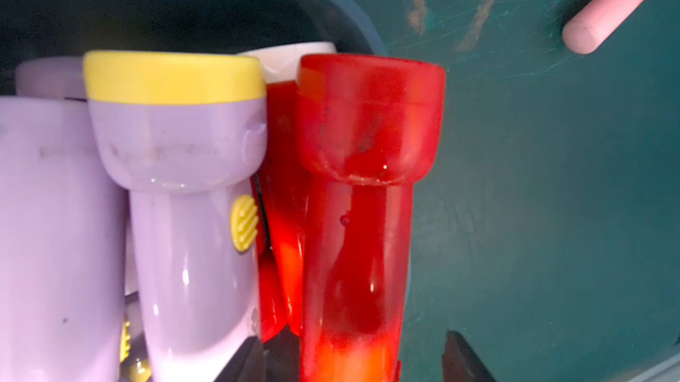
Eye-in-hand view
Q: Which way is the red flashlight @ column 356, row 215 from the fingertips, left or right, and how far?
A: right by 0.1 cm
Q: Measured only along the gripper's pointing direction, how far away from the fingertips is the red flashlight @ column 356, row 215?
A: 1.7 cm
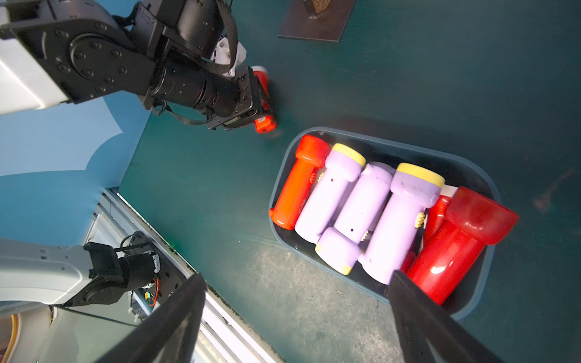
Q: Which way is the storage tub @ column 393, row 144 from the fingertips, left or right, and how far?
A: right by 12.3 cm
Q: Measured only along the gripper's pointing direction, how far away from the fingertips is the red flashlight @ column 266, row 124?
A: 31.2 cm
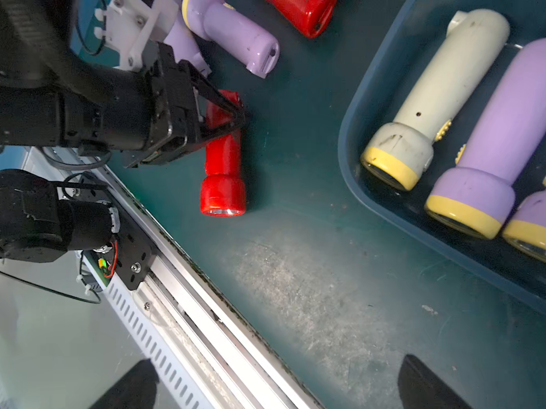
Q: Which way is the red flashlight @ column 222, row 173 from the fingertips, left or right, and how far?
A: left by 4.9 cm
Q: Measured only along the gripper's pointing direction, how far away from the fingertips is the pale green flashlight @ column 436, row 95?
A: 15.0 cm
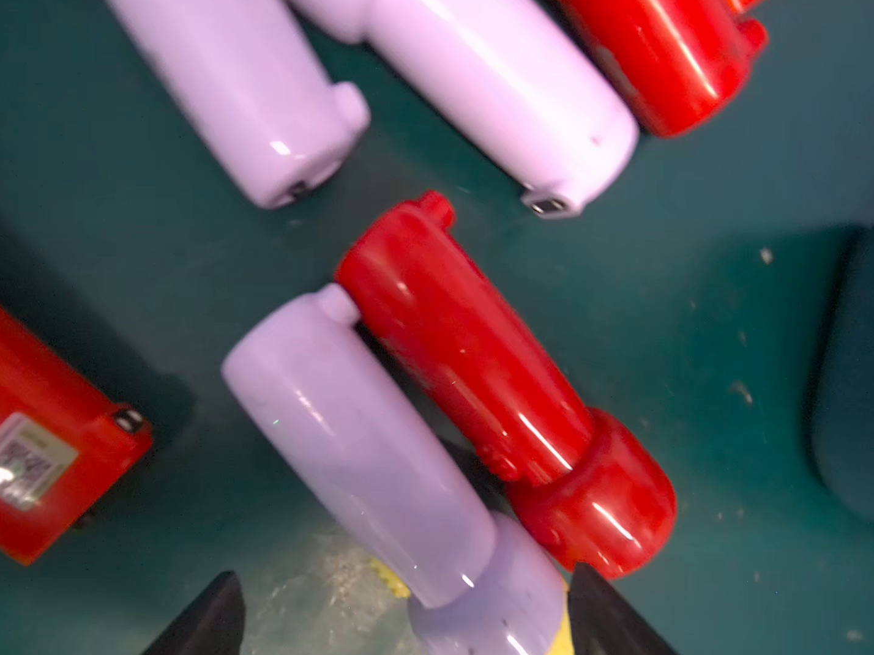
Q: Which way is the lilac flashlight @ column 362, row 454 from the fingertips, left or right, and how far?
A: left by 1.0 cm
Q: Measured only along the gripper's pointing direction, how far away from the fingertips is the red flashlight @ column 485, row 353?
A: 3.6 cm
